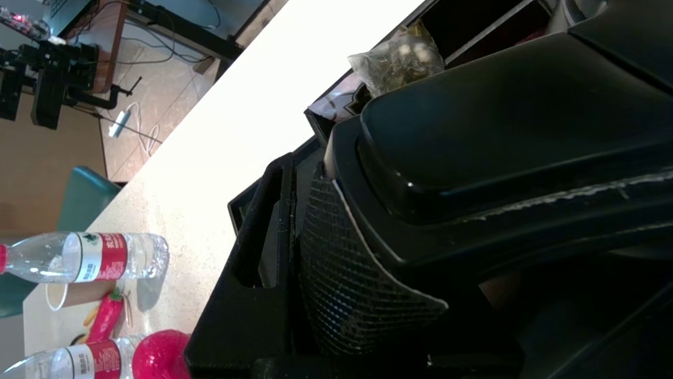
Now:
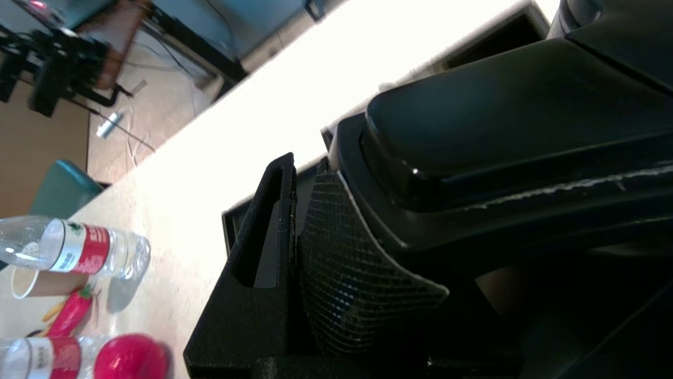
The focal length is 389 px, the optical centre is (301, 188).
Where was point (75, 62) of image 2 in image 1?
[68, 70]
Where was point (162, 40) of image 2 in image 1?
[151, 30]
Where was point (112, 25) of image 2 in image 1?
[97, 26]
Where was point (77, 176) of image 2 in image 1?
[95, 180]
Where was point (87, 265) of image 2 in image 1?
[109, 272]
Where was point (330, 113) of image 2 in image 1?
[319, 86]
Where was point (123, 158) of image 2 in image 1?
[138, 154]
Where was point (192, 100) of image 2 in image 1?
[195, 86]
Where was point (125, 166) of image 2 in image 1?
[141, 161]
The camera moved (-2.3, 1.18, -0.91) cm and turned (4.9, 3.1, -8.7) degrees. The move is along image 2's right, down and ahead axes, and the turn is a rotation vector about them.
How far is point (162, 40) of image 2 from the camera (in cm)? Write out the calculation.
Same point in image 1: (151, 30)
Lens distortion: small
With the camera's turn undone = (151, 30) rotated by (-4.9, -3.1, 8.7) degrees = (155, 43)
Shift in x = 155 - 162 = -7 px, too small to triangulate
Depth by eye ≈ 134.3 cm
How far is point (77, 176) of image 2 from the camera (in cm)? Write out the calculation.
Same point in image 1: (95, 180)
Lens distortion: small
With the camera's turn undone = (95, 180) rotated by (-4.9, -3.1, 8.7) degrees = (69, 180)
Shift in x = 69 - 77 = -8 px, too small to triangulate
Depth by eye ≈ 135.1 cm
